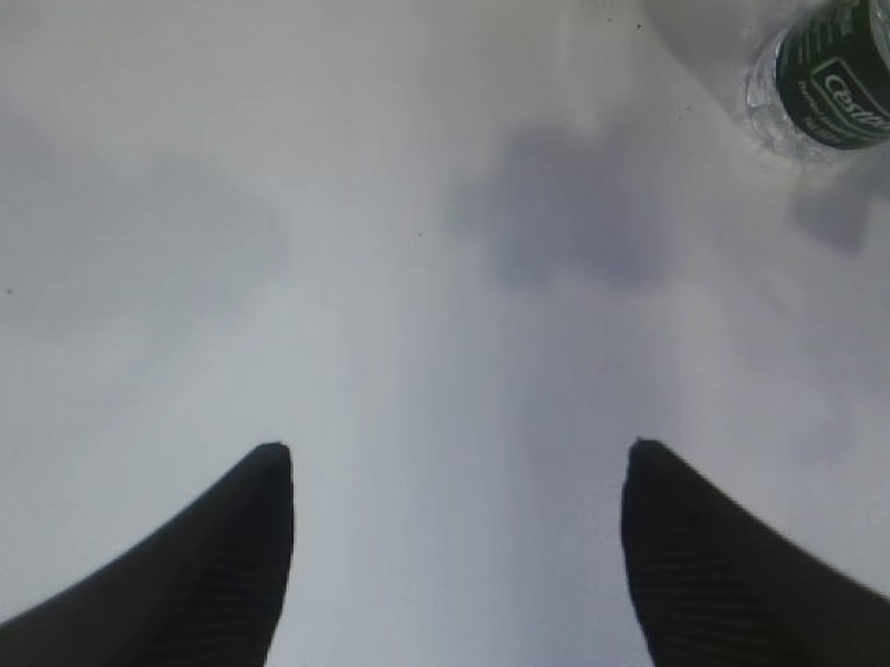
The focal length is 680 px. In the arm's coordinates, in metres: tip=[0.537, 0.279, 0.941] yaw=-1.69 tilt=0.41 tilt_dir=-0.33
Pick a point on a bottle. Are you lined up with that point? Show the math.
Bottle: pixel (816, 96)
Where the gripper would land: (415, 399)
Gap right in the picture ~ 0.143 m
Gap up in the picture ~ 0.116 m
Picture right, in the arm's axes = (cos(yaw), sin(yaw)) = (cos(-1.69), sin(-1.69)) = (-0.119, -0.993)
Picture up, in the arm's axes = (-sin(yaw), cos(yaw)) = (0.993, -0.119)
Move = gap right * picture right + gap up * picture up = 0.143 * (-0.119, -0.993) + 0.116 * (0.993, -0.119) = (0.098, -0.156) m
Target = tip + move = (0.537, 0.279) + (0.098, -0.156) = (0.635, 0.123) m
Distance to move = sqrt(0.098**2 + (-0.156)**2) = 0.184 m
Lined up (within 0.02 m)? 0.184 >= 0.02, so no
